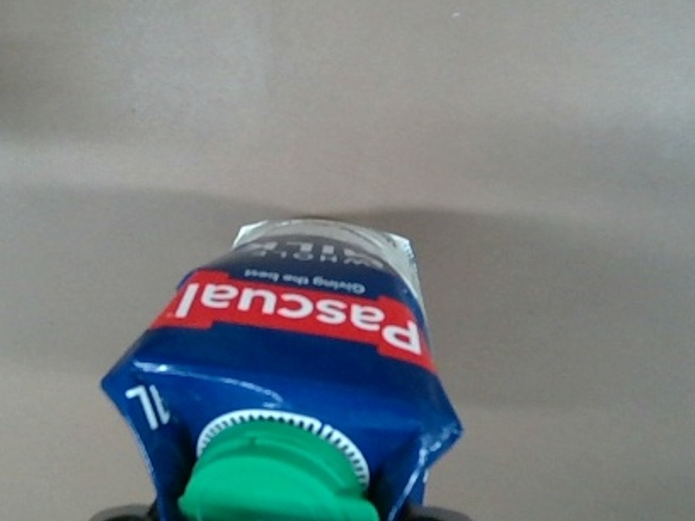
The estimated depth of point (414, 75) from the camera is 31 centimeters.
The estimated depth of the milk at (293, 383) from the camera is 12 centimeters.
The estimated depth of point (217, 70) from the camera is 31 centimeters.
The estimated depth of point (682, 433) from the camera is 35 centimeters.
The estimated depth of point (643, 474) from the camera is 36 centimeters.
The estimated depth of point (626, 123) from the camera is 32 centimeters.
